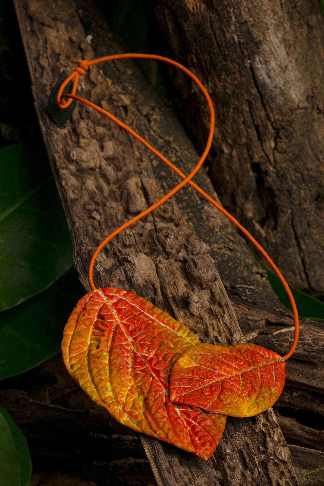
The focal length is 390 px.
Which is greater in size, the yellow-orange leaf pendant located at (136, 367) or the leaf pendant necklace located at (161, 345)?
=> The leaf pendant necklace
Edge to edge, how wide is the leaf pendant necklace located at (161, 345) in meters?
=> Roughly 0.155 meters
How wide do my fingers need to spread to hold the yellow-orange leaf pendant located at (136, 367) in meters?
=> Roughly 0.078 meters
